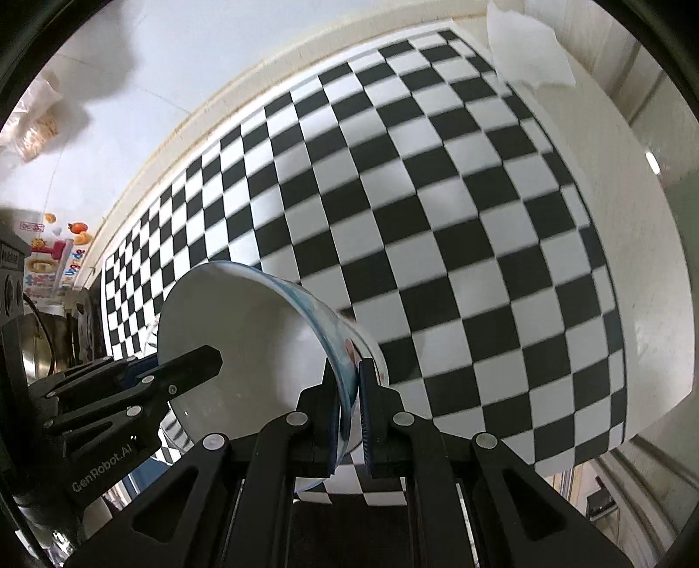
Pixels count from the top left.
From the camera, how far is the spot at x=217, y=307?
13.1 cm or so.

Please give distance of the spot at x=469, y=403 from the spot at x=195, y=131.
approx 50.9 cm

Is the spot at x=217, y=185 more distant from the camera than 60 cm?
No.

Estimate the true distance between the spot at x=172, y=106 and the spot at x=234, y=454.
I'd say 44.2 cm.

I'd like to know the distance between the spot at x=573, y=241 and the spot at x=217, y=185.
About 40.8 cm.

